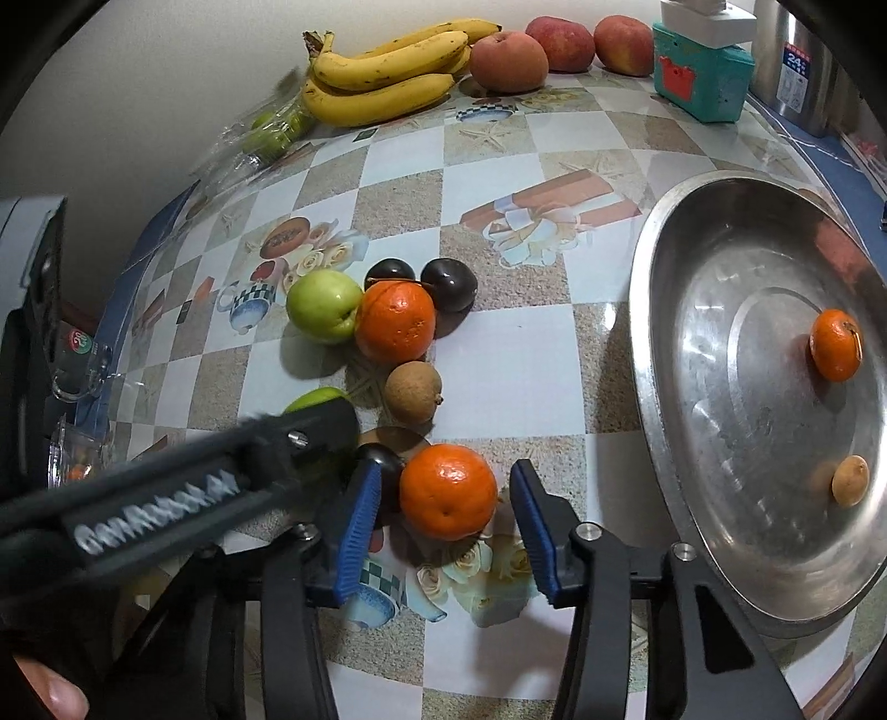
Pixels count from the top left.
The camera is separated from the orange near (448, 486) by 11.0 centimeters.
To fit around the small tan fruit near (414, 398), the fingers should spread 2.3 centimeters.
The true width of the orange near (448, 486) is 3.5 centimeters.
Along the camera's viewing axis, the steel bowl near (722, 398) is 11.3 centimeters out.
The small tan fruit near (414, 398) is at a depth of 13.3 centimeters.
